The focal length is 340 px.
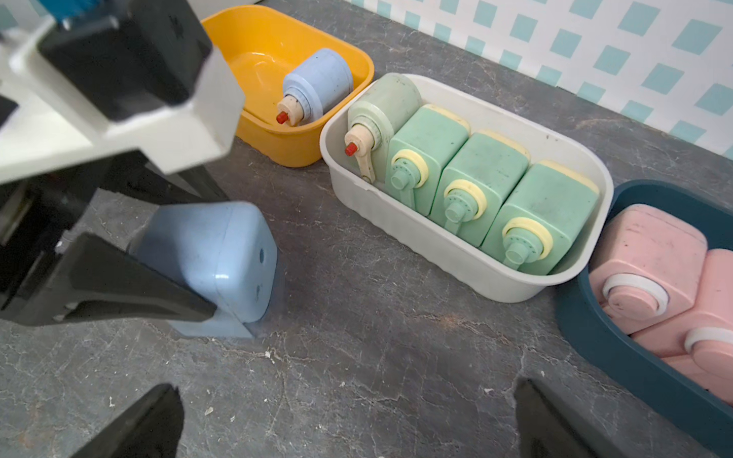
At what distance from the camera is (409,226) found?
0.302m

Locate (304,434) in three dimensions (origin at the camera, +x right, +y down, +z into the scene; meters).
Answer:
(-0.046, 0.140, 0.252)

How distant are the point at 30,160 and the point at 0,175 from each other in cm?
1.8

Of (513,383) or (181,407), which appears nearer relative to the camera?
(181,407)

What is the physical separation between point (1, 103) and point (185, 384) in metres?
0.210

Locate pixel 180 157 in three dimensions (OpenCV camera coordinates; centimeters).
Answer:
(-6.7, -2.4, 11.7)

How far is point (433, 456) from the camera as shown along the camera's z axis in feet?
0.829

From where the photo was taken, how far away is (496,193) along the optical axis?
28.1 cm

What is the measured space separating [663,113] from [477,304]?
401 millimetres

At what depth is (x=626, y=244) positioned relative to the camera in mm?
264

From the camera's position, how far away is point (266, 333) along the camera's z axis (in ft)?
0.943

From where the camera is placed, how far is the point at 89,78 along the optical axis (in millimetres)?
96

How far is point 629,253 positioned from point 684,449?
139 millimetres

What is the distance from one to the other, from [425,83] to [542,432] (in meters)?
0.361

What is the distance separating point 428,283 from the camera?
1.061 feet

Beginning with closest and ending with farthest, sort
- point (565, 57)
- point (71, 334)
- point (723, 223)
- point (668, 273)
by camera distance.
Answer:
point (668, 273), point (71, 334), point (723, 223), point (565, 57)

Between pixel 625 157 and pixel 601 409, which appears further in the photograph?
pixel 625 157

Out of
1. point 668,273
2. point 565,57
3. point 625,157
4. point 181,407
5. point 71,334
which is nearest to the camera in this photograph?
point 181,407

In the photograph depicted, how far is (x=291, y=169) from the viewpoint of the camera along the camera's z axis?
0.387 meters

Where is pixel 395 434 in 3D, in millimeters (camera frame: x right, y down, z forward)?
(20, 141, 257)

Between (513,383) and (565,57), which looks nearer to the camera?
(513,383)

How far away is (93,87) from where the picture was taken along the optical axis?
98mm

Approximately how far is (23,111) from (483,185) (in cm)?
28.2
